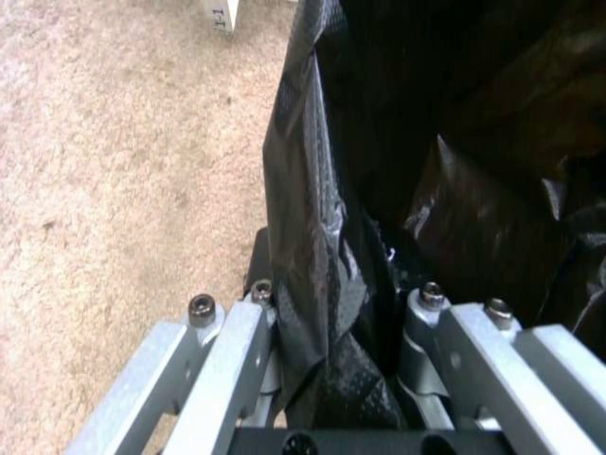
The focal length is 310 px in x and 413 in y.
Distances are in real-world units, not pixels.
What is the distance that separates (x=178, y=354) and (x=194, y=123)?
293 mm

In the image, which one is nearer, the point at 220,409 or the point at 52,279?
the point at 220,409

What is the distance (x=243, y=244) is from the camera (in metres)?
0.31

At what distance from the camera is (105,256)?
0.30 m

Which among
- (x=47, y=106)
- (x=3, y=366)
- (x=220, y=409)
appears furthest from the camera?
(x=47, y=106)

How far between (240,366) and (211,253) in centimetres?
24.9

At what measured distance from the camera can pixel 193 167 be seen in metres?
0.33

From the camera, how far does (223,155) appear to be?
1.084ft

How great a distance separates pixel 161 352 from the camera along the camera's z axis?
0.248ft

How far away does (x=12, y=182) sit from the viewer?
31.6cm

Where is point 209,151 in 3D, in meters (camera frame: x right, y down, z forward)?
(-0.100, -0.060, 0.331)

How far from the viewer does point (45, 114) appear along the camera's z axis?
0.33m

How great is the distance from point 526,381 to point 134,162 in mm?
355

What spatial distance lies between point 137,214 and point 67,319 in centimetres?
9.8

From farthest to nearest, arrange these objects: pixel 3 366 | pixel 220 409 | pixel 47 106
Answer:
pixel 47 106 > pixel 3 366 > pixel 220 409

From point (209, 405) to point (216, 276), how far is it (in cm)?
25.1

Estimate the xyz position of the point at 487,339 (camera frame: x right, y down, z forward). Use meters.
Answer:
(0.046, 0.021, 0.075)

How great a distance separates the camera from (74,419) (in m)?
0.28

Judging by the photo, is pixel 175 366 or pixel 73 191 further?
pixel 73 191

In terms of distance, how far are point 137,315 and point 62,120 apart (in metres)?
0.19

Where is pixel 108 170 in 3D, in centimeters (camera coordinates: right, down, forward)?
(-20.6, -4.4, 32.2)

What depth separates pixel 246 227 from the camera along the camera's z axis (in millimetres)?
317

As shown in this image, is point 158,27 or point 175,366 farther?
point 158,27
